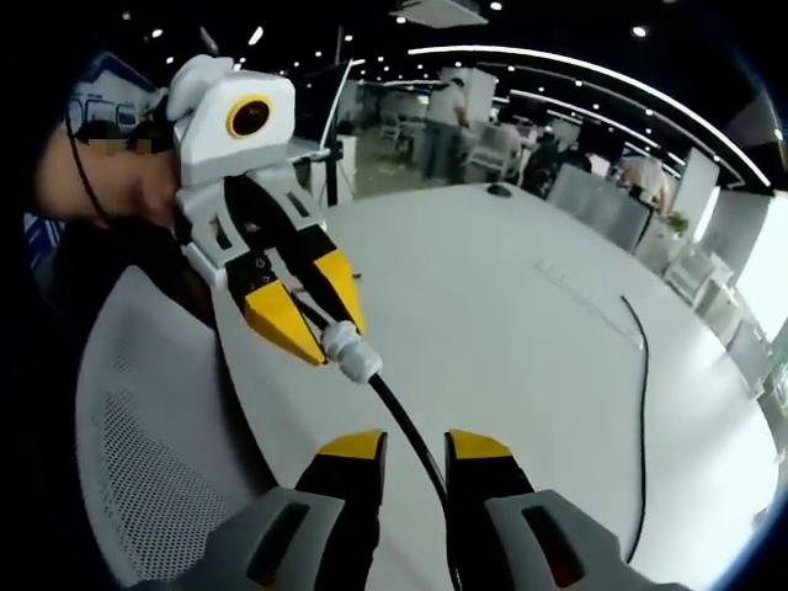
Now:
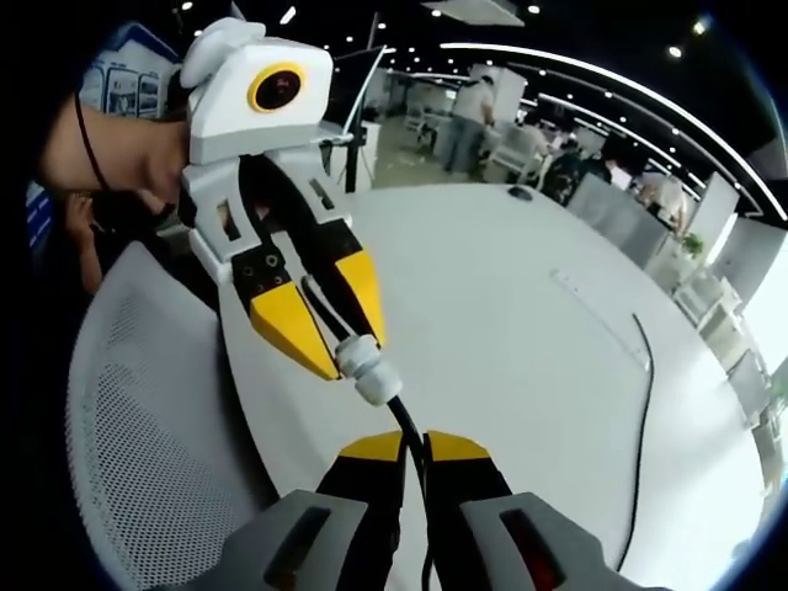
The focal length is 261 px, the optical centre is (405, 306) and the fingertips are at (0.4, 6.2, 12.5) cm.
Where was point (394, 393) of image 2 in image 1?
[374, 370]
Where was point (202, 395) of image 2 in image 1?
[205, 406]
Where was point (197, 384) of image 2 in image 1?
[199, 396]
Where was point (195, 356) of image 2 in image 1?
[195, 370]
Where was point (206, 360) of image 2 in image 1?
[206, 373]
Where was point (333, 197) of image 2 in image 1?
[307, 206]
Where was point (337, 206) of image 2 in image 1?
[312, 213]
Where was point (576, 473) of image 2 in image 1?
[581, 454]
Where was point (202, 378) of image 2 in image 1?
[202, 389]
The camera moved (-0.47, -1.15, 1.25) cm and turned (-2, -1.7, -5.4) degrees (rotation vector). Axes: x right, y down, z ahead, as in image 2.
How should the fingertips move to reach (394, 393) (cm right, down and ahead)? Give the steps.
Match in image 1: (374, 370)
Lens distortion: small
Corrected for the turn = (374, 370) rotated by (2, 1.7, 5.4) degrees = (377, 357)
Parallax in y = 357 - 393 = -36 px
Pixels from centre = 357 - 306 = 51 px
Depth = (focal length * move down - pixels from centre * move ahead) / parallax = (261 * (-1.15) - 51 * 1.25) / (-36) = (-300.15 - 63.75) / (-36) = -363.9 / (-36) = 10.1 cm
Right of the camera = (x - centre x) * depth / focal length = (394 - 405) * 10.1 / 261 = -0.4 cm
Down from the camera = (y - centre y) * depth / focal length = (393 - 306) * 10.1 / 261 = 3.4 cm
From the fingertips = (right, down, depth) - fingertips = (-0.4, 3.4, 10.1) - (0.4, 6.2, 12.5) = (-0.8, -2.8, -2.4) cm
Would closing now pinch that exact spot? no
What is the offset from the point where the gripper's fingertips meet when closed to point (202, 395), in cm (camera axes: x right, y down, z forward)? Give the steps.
Match in image 1: (205, 406)
Lens distortion: large, but it mostly cancels out here
Corrected for the turn = (205, 406) rotated by (2, 1.7, 5.4) degrees = (211, 375)
Parallax in y = 375 - 395 = -20 px
Pixels from centre = 375 - 306 = 69 px
Depth = (focal length * move down - pixels from centre * move ahead) / parallax = (261 * (-1.15) - 69 * 1.25) / (-20) = (-300.15 - 86.25) / (-20) = -386.4 / (-20) = 19.3 cm
Right of the camera: about -20.5 cm
Down from the camera: about 9.0 cm
From the fingertips = (right, down, depth) - fingertips = (-20.5, 9.0, 19.3) - (0.4, 6.2, 12.5) = (-20.9, 2.8, 6.8) cm
Would closing now pinch that exact spot? no
